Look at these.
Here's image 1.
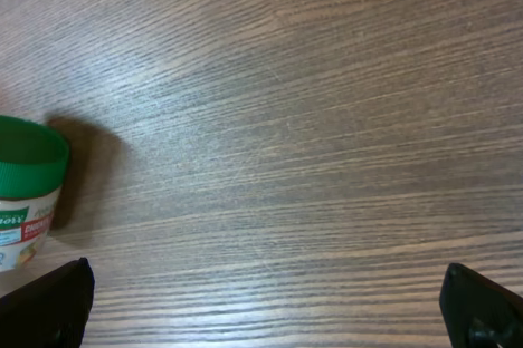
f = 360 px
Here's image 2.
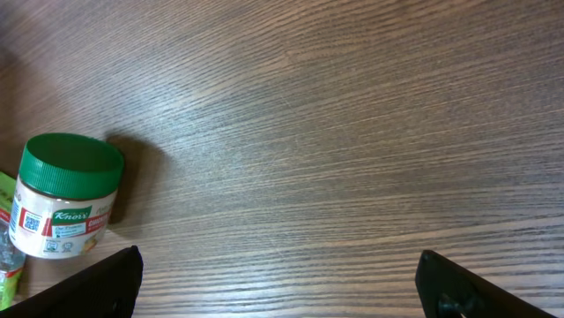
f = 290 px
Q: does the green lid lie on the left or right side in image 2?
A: left
